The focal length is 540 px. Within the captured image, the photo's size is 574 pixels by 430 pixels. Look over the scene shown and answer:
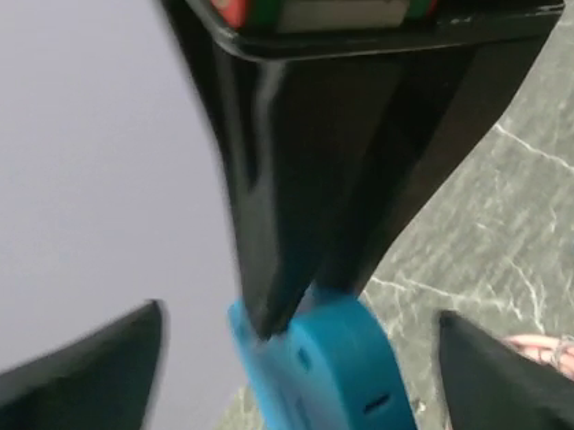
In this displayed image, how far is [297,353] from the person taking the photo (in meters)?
0.123

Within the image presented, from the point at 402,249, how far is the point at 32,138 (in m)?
0.386

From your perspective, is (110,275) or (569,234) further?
(110,275)

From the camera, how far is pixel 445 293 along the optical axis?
1.380ft

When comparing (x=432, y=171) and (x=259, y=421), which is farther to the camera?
(x=259, y=421)

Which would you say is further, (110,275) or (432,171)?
(110,275)

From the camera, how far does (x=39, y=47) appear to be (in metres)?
0.544

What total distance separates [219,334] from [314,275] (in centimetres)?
55.1

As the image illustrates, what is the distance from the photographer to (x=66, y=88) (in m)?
0.556

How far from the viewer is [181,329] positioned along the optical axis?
63.0cm

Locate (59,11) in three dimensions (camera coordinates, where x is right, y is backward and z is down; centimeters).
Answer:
(-21.7, -54.2, -19.4)

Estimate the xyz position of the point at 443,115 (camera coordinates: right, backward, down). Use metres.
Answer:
(0.027, -0.091, -0.017)

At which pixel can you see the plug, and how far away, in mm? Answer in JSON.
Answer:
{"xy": [329, 403], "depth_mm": 118}

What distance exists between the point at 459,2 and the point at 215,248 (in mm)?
557

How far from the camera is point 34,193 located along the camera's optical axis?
1.866 feet

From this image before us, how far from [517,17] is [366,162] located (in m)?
0.034

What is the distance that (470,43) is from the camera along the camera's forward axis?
0.079 metres

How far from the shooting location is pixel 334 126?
3.25 inches
